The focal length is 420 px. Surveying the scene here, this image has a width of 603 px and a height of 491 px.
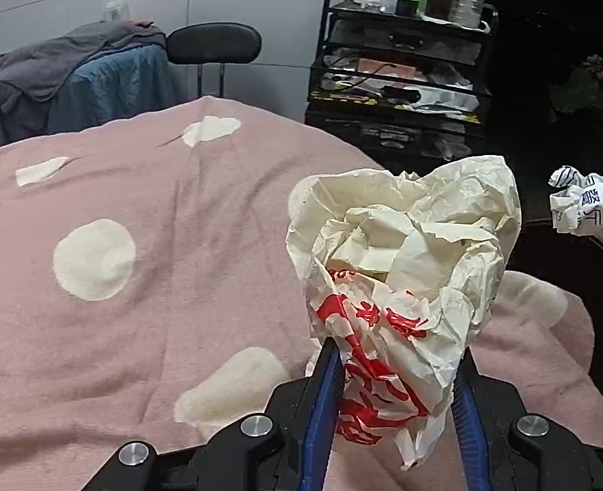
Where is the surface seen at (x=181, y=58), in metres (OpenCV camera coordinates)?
(-0.404, -0.576, 1.191)

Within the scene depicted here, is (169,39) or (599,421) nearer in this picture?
(599,421)

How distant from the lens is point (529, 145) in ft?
8.224

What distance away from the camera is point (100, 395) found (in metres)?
0.211

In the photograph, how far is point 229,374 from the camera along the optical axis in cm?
21.5

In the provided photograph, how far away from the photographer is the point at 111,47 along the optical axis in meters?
0.939

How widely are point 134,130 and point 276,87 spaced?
98.3cm

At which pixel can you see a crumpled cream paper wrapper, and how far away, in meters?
(406, 276), 0.107 meters

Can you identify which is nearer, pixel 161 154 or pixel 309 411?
pixel 309 411

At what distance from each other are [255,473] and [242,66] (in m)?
1.399

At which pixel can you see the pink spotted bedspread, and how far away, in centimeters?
[77, 330], 25.0 centimeters

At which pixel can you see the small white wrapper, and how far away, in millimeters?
(596,208), 185 millimeters

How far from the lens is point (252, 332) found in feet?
0.872

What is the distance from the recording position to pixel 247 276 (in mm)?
297

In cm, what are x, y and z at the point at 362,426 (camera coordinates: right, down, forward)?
(1.6, 5.2, 11.2)

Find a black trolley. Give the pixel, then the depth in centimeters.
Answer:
(403,86), 66.0 centimeters

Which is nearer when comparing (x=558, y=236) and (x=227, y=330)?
(x=227, y=330)

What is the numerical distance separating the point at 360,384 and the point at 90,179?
34.0 centimetres

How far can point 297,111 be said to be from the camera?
136.7 centimetres

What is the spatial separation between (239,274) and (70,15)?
1.596 metres

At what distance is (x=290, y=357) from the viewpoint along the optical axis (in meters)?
0.207
